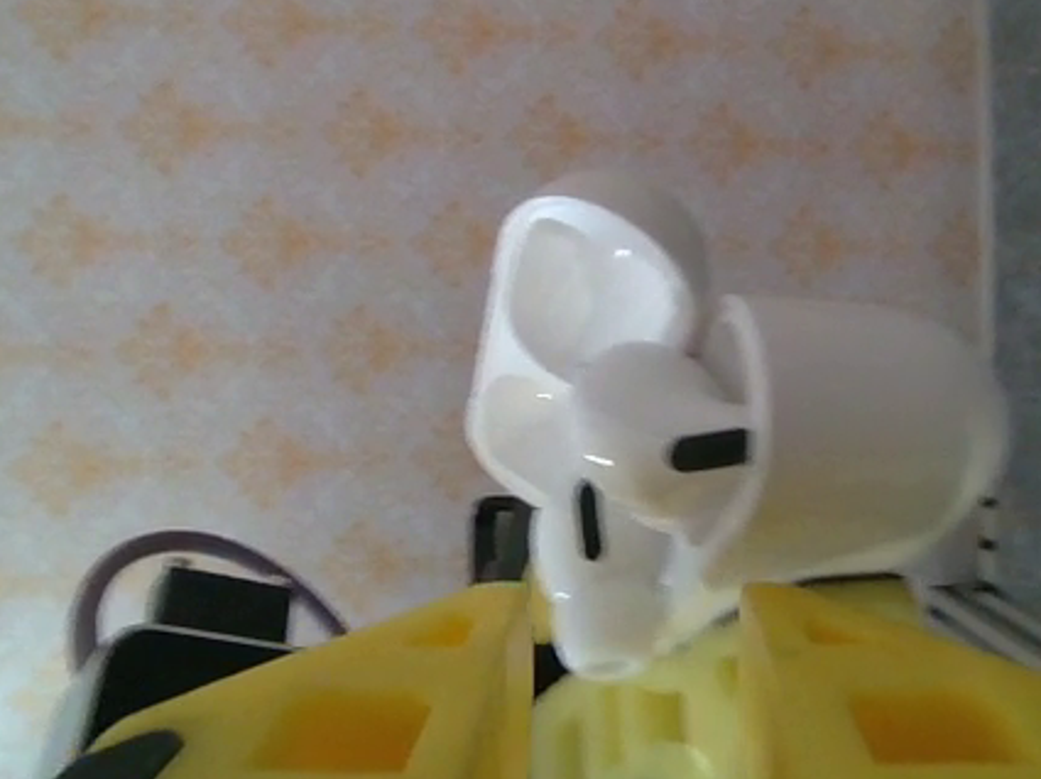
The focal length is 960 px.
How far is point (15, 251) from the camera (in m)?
0.593
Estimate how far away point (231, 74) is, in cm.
61.8
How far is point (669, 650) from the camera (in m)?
0.107
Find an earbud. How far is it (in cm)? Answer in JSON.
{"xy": [660, 434], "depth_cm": 8.4}
